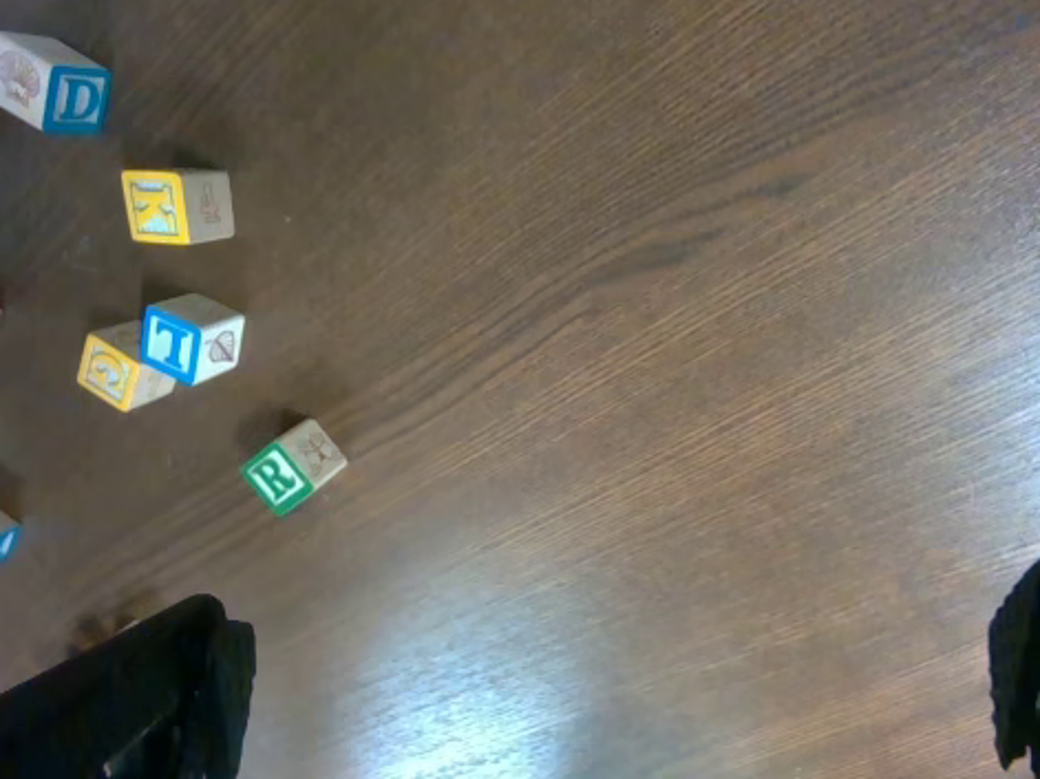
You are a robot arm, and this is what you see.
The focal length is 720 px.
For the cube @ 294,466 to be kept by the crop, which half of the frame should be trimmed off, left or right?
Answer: right
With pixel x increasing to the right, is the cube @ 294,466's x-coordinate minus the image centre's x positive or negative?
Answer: negative
